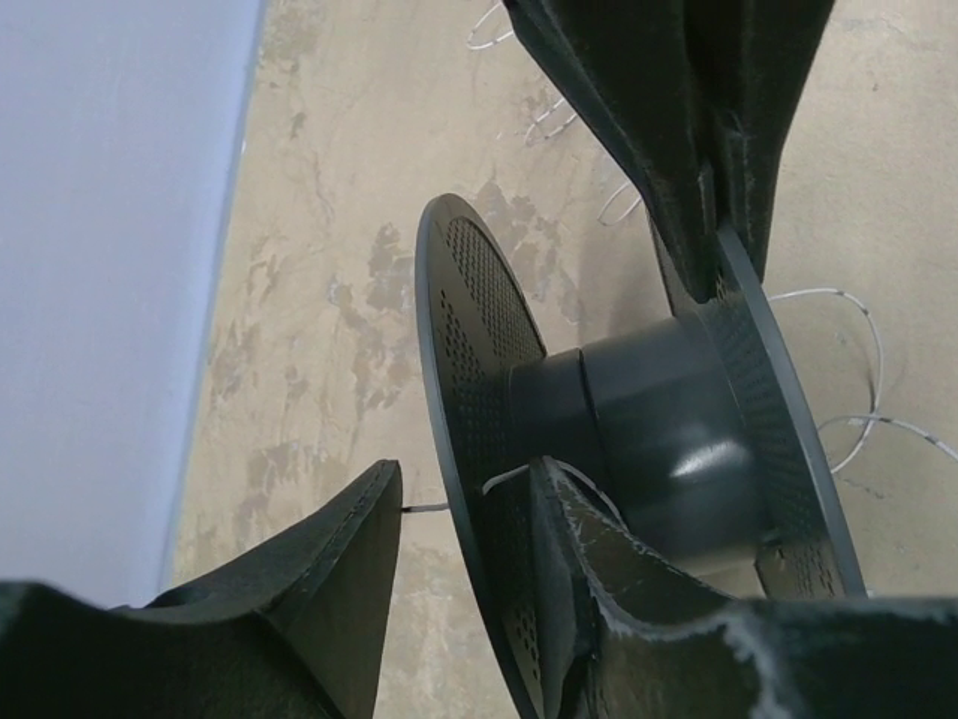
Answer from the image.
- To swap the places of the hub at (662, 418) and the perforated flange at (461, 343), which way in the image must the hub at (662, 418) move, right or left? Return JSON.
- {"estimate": "left"}
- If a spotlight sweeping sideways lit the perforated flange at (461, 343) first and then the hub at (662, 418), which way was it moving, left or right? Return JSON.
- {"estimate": "right"}
